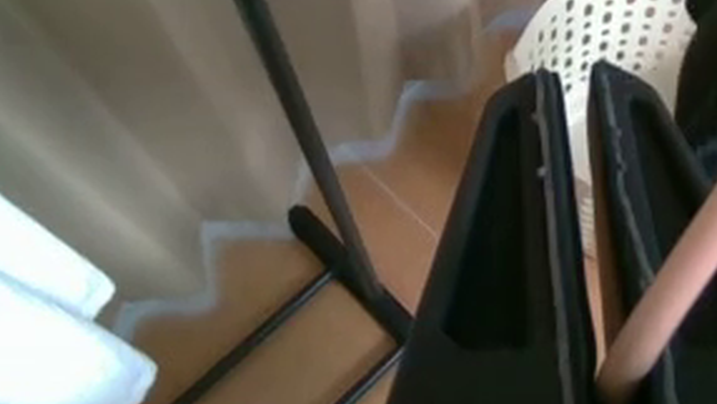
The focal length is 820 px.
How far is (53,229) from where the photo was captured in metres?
0.939

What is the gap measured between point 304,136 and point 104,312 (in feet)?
1.624

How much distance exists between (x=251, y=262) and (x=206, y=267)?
0.069 m

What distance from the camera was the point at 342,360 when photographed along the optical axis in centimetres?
122.1

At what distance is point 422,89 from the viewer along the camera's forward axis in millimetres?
1390

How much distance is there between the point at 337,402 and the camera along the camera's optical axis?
1182 mm

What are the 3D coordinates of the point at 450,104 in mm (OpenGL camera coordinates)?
(158, 169, -1406)

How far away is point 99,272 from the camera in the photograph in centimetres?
99.4

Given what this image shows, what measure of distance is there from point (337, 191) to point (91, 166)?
271 millimetres

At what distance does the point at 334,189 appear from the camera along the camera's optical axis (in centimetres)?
86.7

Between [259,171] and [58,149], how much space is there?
0.320 meters

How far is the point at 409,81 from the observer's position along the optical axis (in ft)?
4.488

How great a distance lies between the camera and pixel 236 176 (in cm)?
115.6

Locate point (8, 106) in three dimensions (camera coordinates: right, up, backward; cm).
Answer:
(-31.0, 8.9, -80.7)

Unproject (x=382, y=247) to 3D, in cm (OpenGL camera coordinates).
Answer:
(4.1, -6.8, -129.8)

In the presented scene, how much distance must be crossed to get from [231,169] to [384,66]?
0.960 ft

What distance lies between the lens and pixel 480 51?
139.4 centimetres
